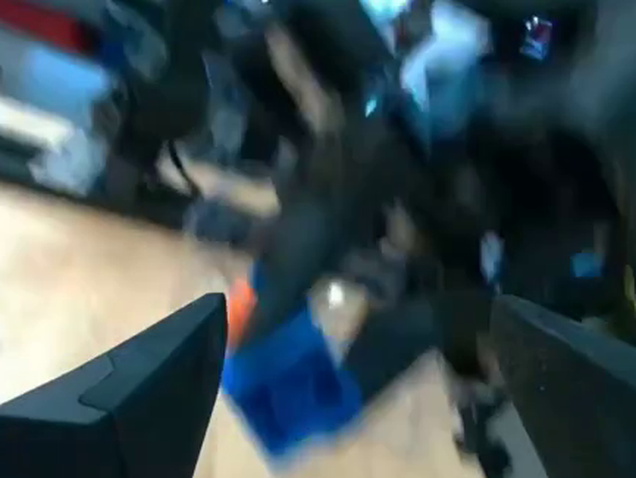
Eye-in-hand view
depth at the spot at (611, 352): 7.5 cm.
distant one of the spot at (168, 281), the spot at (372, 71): The spot at (168, 281).
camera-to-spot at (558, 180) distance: 16.1 cm.
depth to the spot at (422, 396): 45.6 cm.
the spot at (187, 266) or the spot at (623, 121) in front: The spot at (623, 121).
